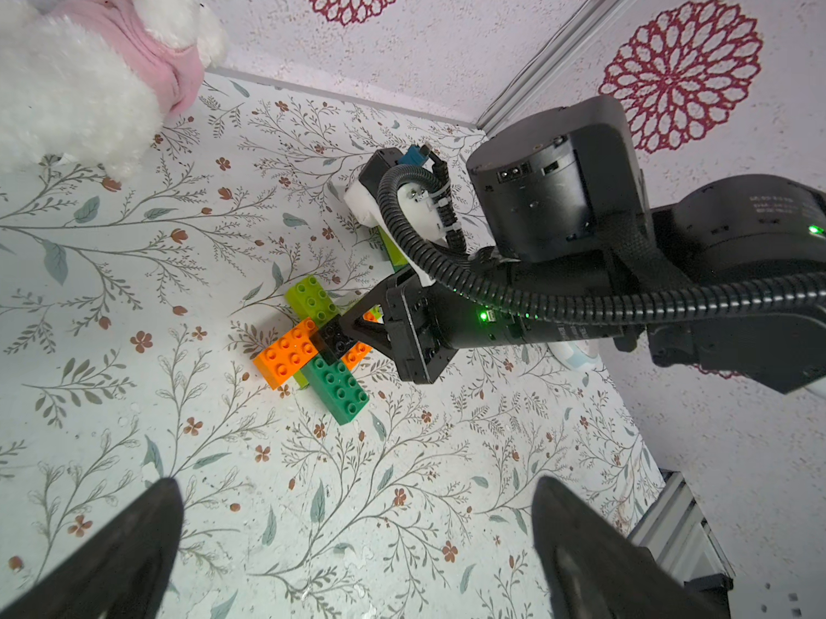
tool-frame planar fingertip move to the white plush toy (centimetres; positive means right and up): [-21, 9]
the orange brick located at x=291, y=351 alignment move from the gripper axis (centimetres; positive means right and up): [-6, -11]
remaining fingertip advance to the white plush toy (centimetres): 24
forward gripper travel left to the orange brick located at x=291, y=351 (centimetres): 21
